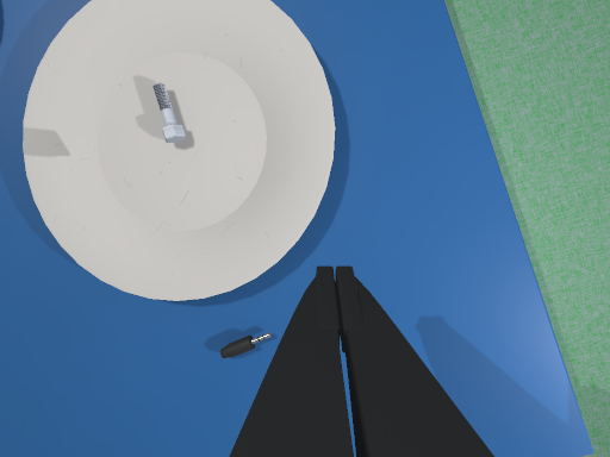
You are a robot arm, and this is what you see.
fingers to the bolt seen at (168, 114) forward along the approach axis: 0.120 metres.
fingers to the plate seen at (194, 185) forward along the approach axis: 0.108 metres.
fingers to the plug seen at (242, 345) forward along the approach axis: 0.053 metres.
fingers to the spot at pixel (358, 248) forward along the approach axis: 0.083 metres.
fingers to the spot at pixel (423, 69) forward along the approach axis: 0.131 metres.
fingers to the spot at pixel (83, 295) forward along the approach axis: 0.084 metres.
